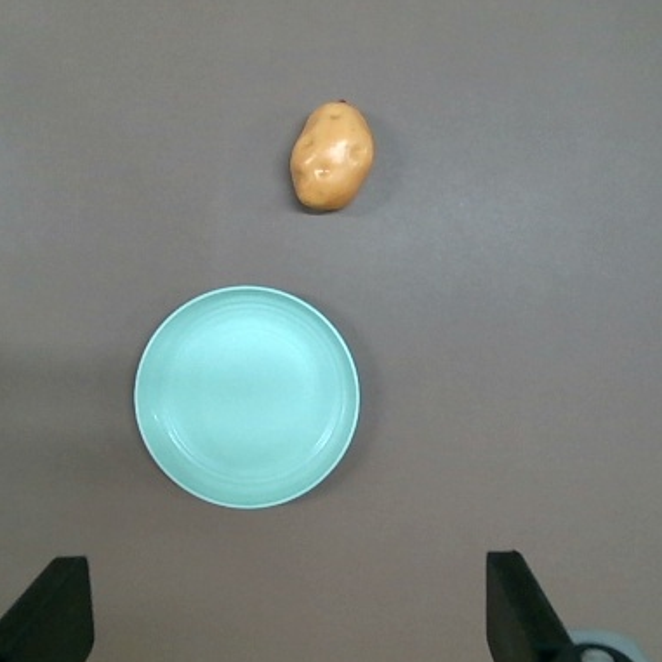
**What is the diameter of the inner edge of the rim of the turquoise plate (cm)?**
18.3 cm

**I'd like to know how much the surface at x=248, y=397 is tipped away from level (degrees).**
0 deg

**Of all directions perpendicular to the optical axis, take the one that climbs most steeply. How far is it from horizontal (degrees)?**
4 deg

